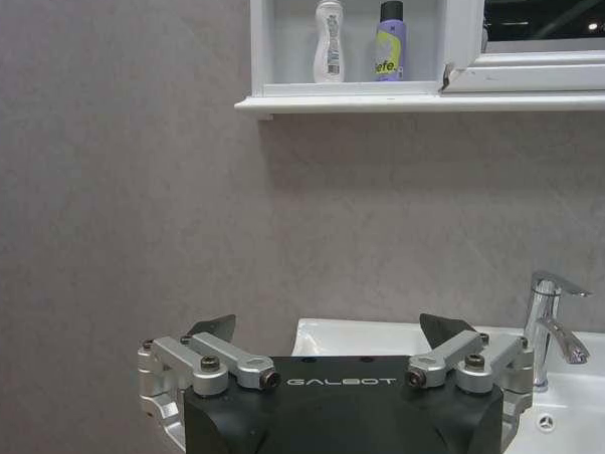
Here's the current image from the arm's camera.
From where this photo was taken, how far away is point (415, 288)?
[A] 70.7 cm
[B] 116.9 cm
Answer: [A] 70.7 cm
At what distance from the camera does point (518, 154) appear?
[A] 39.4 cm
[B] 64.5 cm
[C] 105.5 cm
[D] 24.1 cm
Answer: [B] 64.5 cm
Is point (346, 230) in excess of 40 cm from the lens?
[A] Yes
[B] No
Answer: [A] Yes
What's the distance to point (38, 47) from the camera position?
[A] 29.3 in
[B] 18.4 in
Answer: [A] 29.3 in
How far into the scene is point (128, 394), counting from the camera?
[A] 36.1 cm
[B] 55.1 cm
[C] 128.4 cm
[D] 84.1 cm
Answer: [D] 84.1 cm
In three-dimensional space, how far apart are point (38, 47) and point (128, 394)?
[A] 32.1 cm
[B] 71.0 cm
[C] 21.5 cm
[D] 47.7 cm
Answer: [B] 71.0 cm
